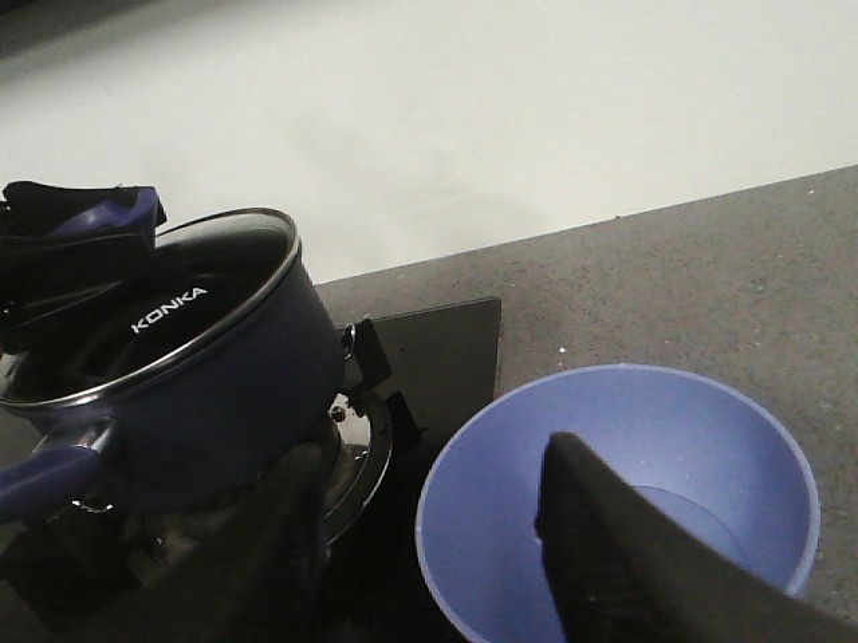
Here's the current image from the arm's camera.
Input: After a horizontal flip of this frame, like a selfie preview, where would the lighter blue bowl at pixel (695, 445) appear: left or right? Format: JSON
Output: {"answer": "left"}
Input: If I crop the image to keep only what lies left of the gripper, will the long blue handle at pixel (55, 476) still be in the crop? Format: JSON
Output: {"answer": "yes"}
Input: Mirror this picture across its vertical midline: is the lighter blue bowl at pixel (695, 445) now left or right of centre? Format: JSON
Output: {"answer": "left"}
